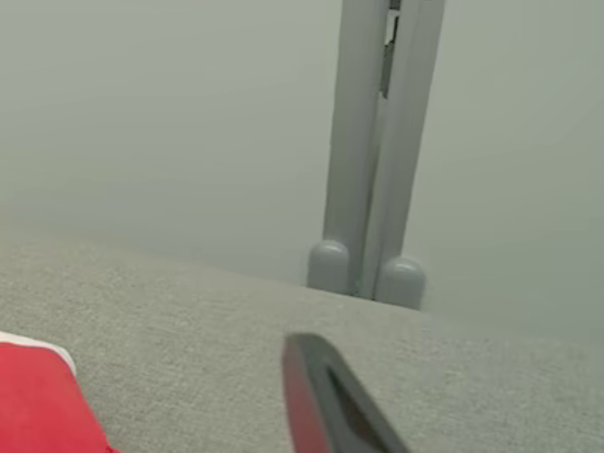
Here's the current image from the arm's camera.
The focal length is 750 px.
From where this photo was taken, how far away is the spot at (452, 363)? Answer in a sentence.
Its depth is about 39.0 cm.
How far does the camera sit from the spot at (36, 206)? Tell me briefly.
Maybe 85.0 cm.
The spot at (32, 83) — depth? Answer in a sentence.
The camera is 78.2 cm from the spot at (32, 83).
